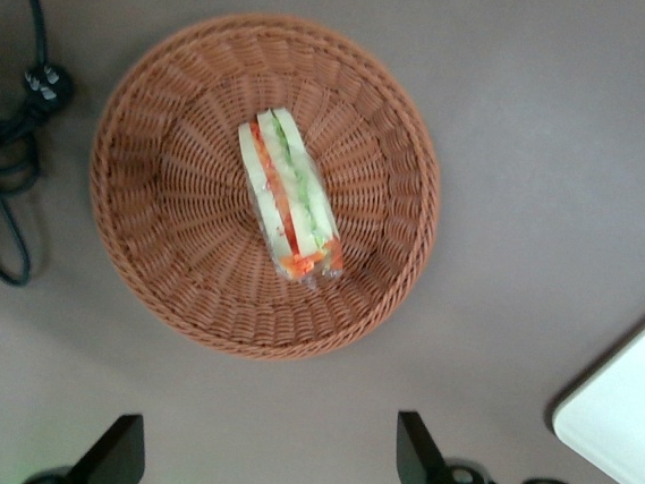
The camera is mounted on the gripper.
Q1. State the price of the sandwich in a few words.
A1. Can't tell from the photo

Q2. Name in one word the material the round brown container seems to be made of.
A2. Wicker

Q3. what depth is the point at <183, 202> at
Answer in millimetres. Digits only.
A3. 412

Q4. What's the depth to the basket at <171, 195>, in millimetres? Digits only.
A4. 412

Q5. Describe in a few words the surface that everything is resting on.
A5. A plain, smooth grey surface

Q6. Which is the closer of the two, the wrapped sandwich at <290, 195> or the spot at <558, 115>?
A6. wrapped sandwich

